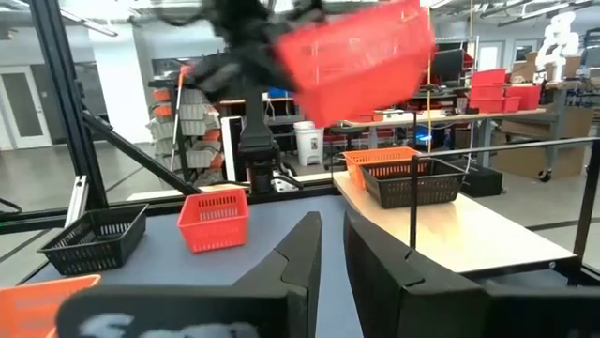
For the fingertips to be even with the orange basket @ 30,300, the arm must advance 16.1 cm.
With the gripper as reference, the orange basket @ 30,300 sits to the left.
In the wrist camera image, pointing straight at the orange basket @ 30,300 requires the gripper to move down.
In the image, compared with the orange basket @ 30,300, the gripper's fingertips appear higher.
